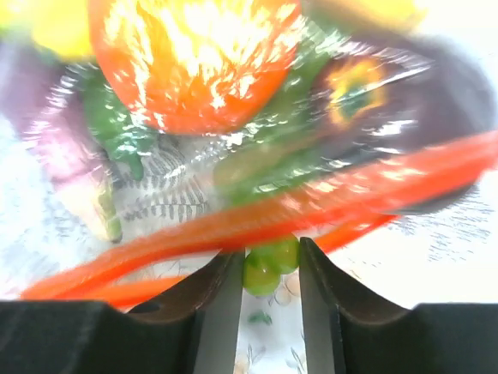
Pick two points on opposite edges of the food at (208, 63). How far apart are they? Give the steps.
Actual span ≈ 8.0 cm
Opposite edges: (99, 63), (291, 63)
Apparent span = 291 − 99 = 192 px
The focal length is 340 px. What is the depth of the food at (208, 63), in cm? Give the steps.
Depth = focal length × actual span ÷ apparent span = 340 × 8.0 ÷ 192 = 14.2 cm
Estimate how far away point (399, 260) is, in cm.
18.5
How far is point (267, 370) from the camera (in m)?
0.183
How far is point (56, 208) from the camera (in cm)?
19.8
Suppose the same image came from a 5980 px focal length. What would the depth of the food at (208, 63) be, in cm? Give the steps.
Depth = focal length × actual span ÷ apparent span = 5980 × 8.0 ÷ 192 = 249.2 cm
